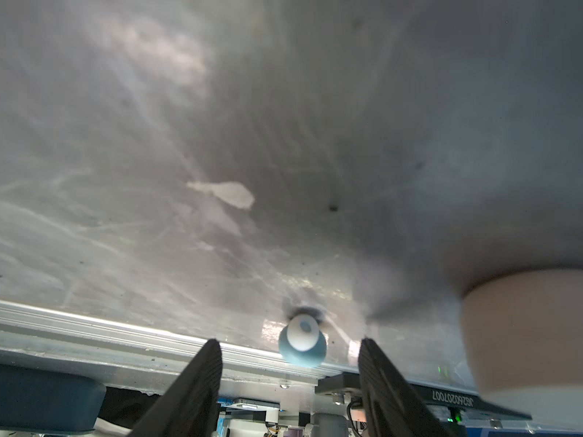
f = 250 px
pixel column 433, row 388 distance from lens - 208 millimetres.
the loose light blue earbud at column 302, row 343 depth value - 95 millimetres.
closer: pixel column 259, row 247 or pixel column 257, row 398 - Pixel column 259, row 247.
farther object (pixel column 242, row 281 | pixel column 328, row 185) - Pixel column 242, row 281.
